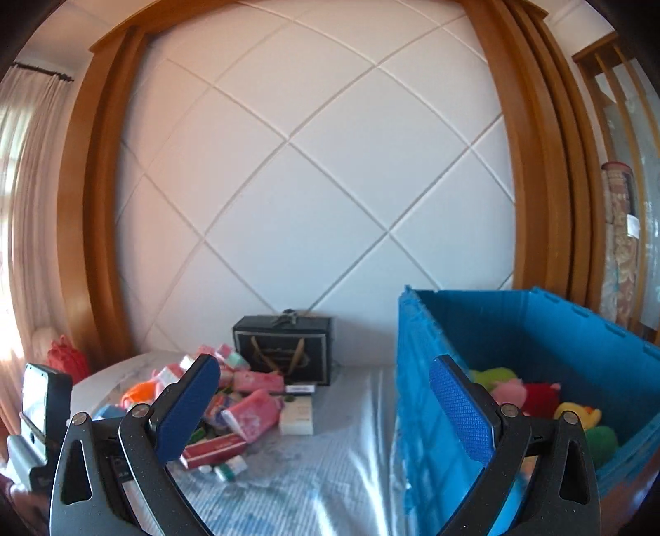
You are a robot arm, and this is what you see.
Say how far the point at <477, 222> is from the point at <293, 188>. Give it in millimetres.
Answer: 591 mm
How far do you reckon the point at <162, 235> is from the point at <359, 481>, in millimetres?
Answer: 947 mm
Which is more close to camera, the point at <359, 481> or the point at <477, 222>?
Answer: the point at <359, 481>
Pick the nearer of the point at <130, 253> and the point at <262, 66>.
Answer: the point at <262, 66>
